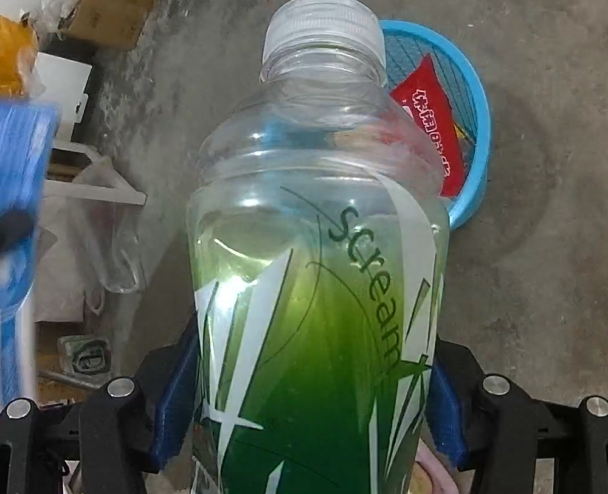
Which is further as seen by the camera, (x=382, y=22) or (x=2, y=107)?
(x=382, y=22)

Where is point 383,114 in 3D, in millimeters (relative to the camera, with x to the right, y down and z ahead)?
(20, -34, 90)

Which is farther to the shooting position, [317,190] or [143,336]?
[143,336]

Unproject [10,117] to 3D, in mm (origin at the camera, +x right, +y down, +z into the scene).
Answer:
(-169, -71, 156)

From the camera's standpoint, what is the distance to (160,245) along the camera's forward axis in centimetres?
95.1

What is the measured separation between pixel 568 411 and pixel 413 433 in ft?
0.130

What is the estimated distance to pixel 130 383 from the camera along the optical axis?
76 millimetres

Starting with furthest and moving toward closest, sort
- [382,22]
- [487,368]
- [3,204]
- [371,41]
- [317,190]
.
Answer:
[487,368]
[382,22]
[3,204]
[371,41]
[317,190]

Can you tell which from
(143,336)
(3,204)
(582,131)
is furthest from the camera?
(143,336)

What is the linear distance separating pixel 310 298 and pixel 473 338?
469 millimetres

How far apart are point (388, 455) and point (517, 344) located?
448 millimetres

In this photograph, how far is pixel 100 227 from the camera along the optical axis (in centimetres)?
107.8

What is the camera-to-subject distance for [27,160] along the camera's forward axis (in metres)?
0.160

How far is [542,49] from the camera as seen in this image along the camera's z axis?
1.285ft

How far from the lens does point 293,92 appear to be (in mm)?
92

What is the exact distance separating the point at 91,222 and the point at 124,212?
127 millimetres

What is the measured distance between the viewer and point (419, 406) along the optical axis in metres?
0.083

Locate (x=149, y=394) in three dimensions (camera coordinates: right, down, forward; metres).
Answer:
(-0.035, 0.034, 0.077)

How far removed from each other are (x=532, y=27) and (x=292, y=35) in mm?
508

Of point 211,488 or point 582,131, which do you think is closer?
point 211,488

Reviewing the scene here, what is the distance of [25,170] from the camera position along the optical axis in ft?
0.522

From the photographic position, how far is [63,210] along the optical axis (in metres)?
1.051

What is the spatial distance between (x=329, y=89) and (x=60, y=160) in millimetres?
1667
